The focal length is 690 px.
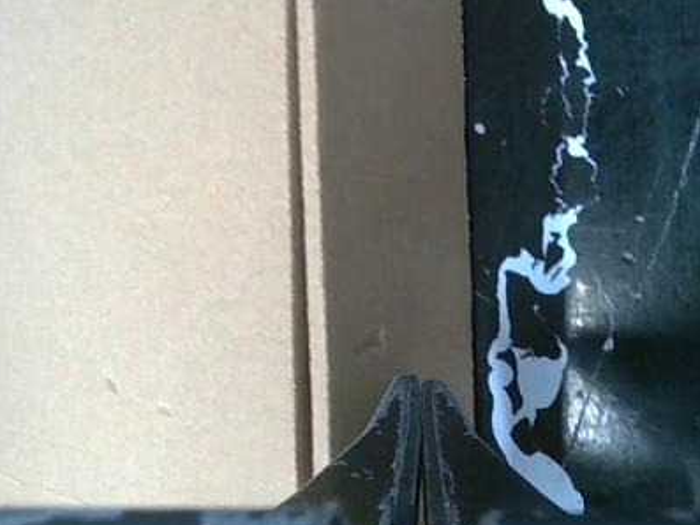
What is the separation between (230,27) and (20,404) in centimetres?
13.7

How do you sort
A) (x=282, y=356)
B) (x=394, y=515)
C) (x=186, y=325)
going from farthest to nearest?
(x=186, y=325) > (x=282, y=356) > (x=394, y=515)

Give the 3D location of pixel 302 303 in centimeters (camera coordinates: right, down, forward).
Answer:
(-0.9, 0.9, 14.3)

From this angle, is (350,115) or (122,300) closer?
(350,115)

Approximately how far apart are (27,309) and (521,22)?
163 millimetres

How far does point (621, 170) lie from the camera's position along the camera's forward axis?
0.525 feet

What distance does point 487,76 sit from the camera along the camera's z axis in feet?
0.60

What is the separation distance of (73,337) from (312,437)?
0.293ft

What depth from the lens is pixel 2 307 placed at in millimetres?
225

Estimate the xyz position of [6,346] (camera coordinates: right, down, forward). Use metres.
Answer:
(-0.106, 0.026, 0.224)

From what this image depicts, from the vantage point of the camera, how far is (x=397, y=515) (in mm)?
77

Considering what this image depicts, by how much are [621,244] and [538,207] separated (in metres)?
0.02

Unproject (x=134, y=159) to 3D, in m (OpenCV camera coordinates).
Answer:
(-0.052, -0.025, 0.176)

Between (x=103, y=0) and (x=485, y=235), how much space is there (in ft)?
0.37

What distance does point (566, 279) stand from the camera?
0.556 feet

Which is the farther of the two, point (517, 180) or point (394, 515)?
point (517, 180)

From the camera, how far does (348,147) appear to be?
0.484 feet

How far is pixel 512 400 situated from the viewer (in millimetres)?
181

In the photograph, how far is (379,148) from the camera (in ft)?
0.51

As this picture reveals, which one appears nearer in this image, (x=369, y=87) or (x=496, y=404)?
(x=369, y=87)

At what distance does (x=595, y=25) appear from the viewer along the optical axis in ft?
0.54

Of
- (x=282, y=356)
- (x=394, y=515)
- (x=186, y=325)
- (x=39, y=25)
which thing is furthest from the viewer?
(x=39, y=25)

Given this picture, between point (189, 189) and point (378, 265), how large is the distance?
0.153ft
